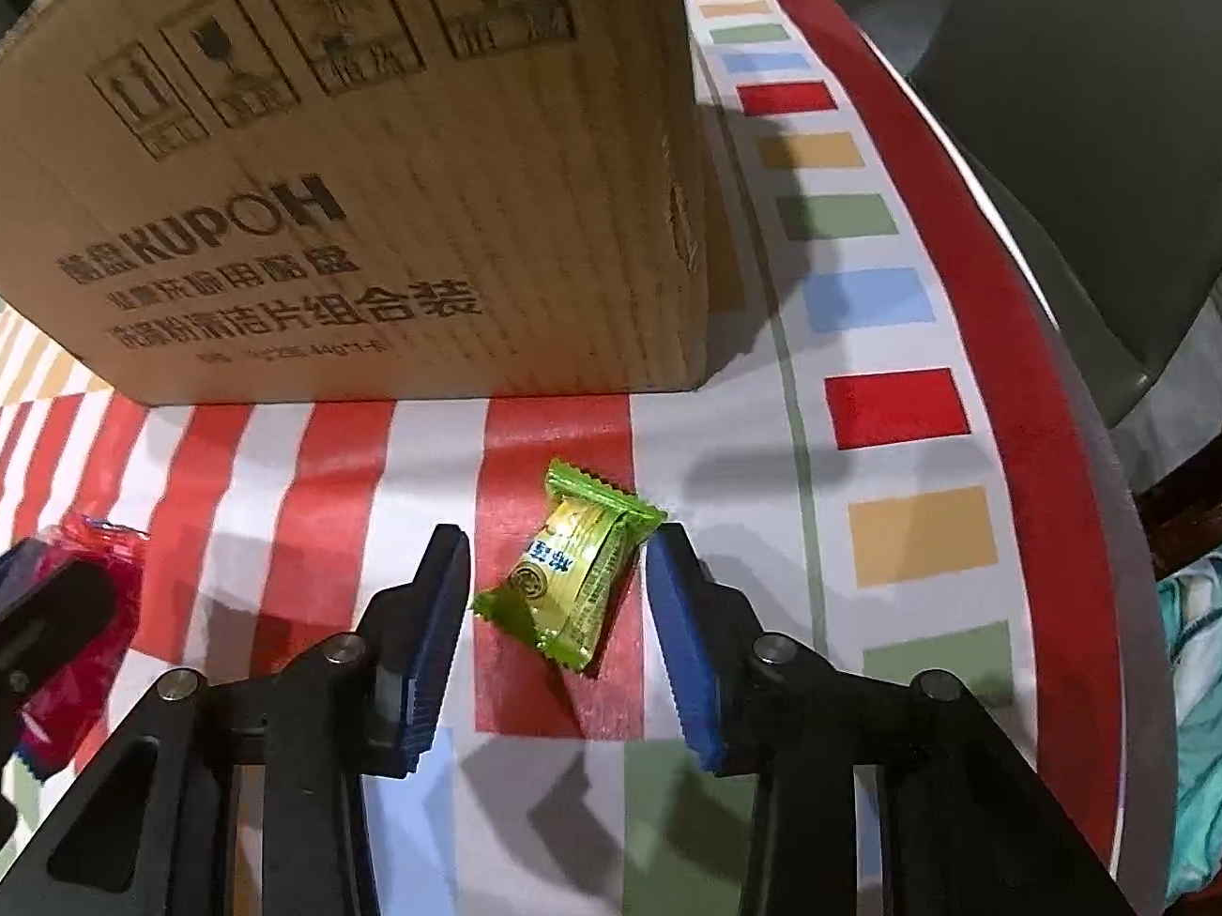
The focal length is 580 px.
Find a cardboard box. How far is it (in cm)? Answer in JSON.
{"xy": [353, 120], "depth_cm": 7.9}
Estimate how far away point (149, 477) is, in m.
0.190
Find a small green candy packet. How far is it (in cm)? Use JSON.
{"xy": [551, 599], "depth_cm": 12.5}
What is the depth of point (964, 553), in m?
0.114
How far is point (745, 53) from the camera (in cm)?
23.9
